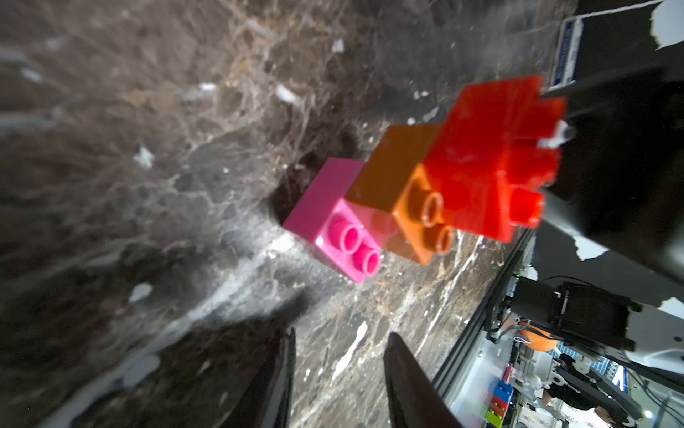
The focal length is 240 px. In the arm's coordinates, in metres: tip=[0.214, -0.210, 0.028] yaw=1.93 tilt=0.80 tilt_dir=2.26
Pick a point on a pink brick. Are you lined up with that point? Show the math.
Pink brick: pixel (333, 208)
Going straight down, the gripper lands at: (311, 323)
Offset right in the picture ~ -0.005 m (measured parallel to the ground, though from here the point appears right of the landing spot)
Offset up in the picture ~ 0.053 m
Picture right, in the arm's axes = (cos(yaw), sin(yaw)) = (cos(1.93), sin(1.93)) = (-0.352, 0.936)
Picture up, in the arm's axes = (-sin(yaw), cos(yaw)) = (-0.936, -0.352)
Move = offset right * picture right + offset up * picture up = -0.005 * (-0.352, 0.936) + 0.053 * (-0.936, -0.352) = (-0.048, -0.023) m
New position = tip + move = (0.214, -0.210) + (-0.048, -0.023) = (0.166, -0.233) m
Length of the move = sqrt((-0.048)**2 + (-0.023)**2) = 0.053 m
Lined up (within 0.02 m)? 0.053 >= 0.02, so no
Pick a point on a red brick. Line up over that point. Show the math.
Red brick: pixel (492, 148)
Going straight down, the gripper lands at: (311, 323)
Offset right in the picture ~ 0.018 m
Offset up in the picture ~ 0.070 m
Picture right, in the arm's axes = (cos(yaw), sin(yaw)) = (cos(1.93), sin(1.93)) = (-0.352, 0.936)
Picture up, in the arm's axes = (-sin(yaw), cos(yaw)) = (-0.936, -0.352)
Move = offset right * picture right + offset up * picture up = 0.018 * (-0.352, 0.936) + 0.070 * (-0.936, -0.352) = (-0.072, -0.008) m
New position = tip + move = (0.214, -0.210) + (-0.072, -0.008) = (0.142, -0.218) m
Length of the move = sqrt((-0.072)**2 + (-0.008)**2) = 0.072 m
Lined up before the move (within 0.02 m)? 0.072 >= 0.02, so no
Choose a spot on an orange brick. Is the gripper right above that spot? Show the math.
Orange brick: pixel (388, 174)
Going straight down, the gripper lands at: (311, 323)
Offset right in the picture ~ 0.007 m
Offset up in the picture ~ 0.064 m
Picture right, in the arm's axes = (cos(yaw), sin(yaw)) = (cos(1.93), sin(1.93)) = (-0.352, 0.936)
Picture up, in the arm's axes = (-sin(yaw), cos(yaw)) = (-0.936, -0.352)
Move = offset right * picture right + offset up * picture up = 0.007 * (-0.352, 0.936) + 0.064 * (-0.936, -0.352) = (-0.062, -0.016) m
New position = tip + move = (0.214, -0.210) + (-0.062, -0.016) = (0.152, -0.226) m
Length of the move = sqrt((-0.062)**2 + (-0.016)**2) = 0.064 m
Lined up (within 0.02 m)? 0.064 >= 0.02, so no
